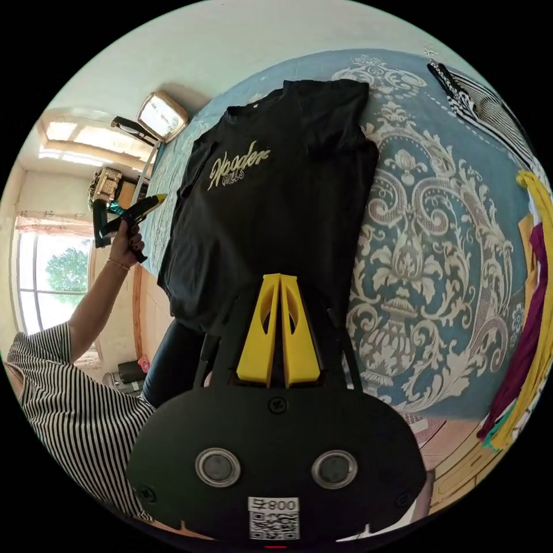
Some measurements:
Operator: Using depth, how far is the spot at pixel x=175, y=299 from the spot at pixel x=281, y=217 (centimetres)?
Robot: 42.6 centimetres
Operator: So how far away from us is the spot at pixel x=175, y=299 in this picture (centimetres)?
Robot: 46.4 centimetres
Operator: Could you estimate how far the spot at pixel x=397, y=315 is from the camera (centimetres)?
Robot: 18.1 centimetres
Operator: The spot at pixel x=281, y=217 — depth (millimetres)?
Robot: 270 millimetres
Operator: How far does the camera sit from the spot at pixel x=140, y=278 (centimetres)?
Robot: 303.0 centimetres
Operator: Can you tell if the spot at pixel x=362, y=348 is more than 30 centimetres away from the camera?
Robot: No
